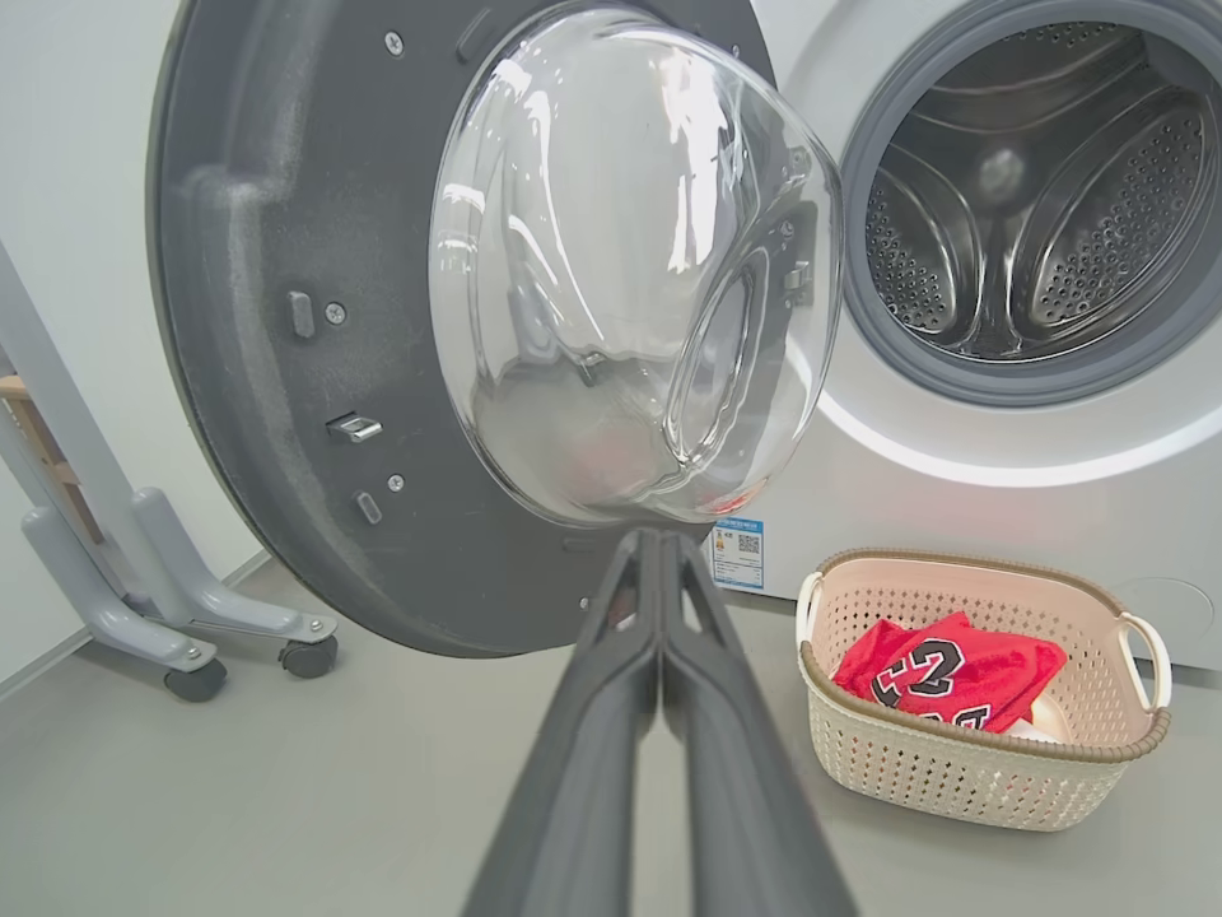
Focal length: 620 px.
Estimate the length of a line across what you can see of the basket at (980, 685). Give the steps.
True size ≈ 25.4 cm
Endpoints: (961, 819), (998, 560)
Apparent size = √((998 - 961)² + (819 - 560)²) = 262 px
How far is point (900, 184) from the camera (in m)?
0.546
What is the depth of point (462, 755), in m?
0.562
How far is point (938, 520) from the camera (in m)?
0.656
